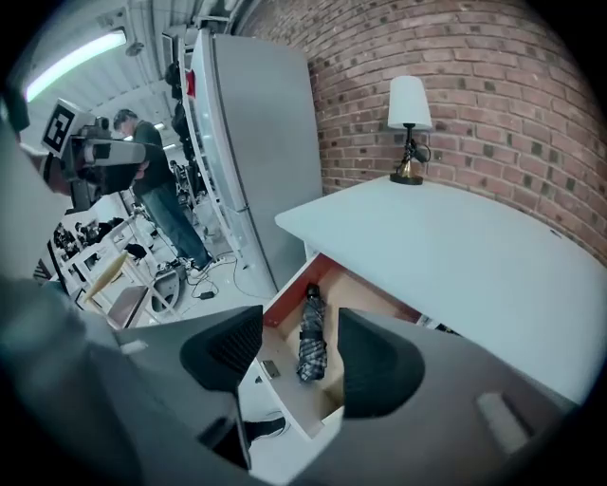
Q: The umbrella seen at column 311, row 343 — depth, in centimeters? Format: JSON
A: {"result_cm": 30.4}
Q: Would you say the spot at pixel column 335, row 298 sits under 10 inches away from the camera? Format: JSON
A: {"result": false}
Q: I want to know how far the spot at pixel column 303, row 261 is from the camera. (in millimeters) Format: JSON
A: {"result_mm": 993}
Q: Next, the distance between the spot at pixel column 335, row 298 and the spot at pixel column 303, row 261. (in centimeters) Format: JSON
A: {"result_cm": 61.1}
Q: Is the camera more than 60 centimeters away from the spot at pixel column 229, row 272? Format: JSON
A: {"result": true}
